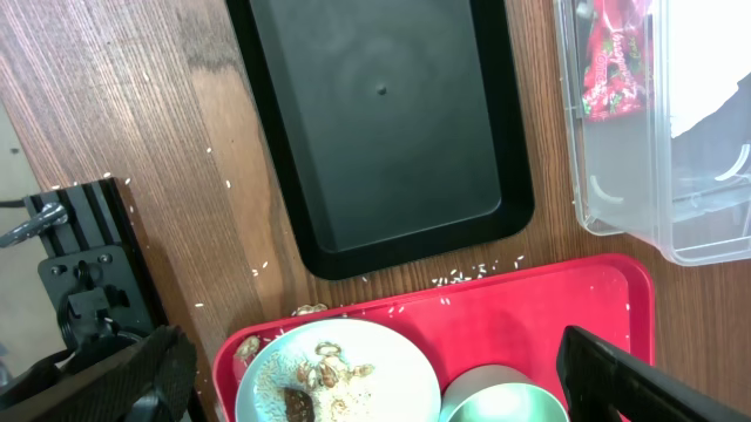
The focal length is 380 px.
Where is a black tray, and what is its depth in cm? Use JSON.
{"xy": [387, 129], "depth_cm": 31.8}
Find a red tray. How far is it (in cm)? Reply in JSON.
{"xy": [529, 311], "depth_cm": 36.4}
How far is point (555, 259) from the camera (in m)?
0.357
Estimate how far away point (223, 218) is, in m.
0.323
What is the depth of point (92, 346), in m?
0.310
